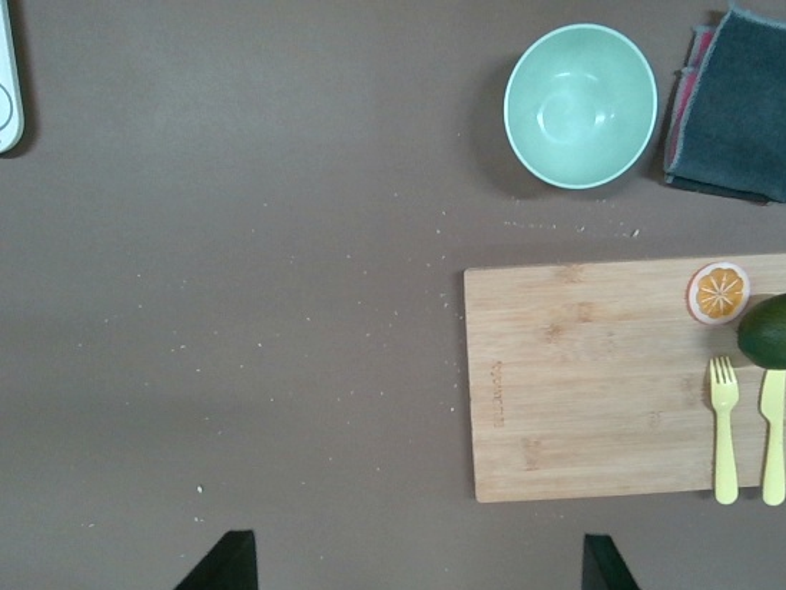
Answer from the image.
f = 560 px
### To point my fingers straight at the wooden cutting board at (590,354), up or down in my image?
up

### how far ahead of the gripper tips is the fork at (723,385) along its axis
35.3 centimetres

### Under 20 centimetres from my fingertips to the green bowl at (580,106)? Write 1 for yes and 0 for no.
0

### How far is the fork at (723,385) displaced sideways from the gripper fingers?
right 26.1 centimetres

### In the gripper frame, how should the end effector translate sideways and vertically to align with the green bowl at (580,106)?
right 11.4 centimetres and up 22.5 centimetres

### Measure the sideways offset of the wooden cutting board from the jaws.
right 13.5 centimetres

